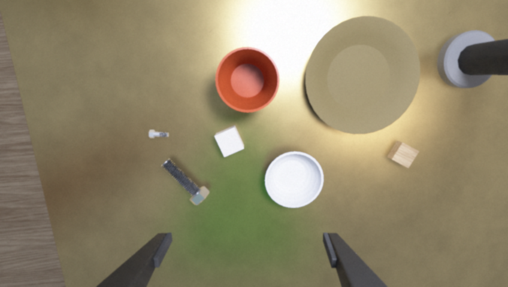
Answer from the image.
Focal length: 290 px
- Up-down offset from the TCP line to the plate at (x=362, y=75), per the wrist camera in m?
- up 0.061 metres
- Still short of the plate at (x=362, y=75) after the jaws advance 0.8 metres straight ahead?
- no
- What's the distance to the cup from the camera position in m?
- 0.478 metres
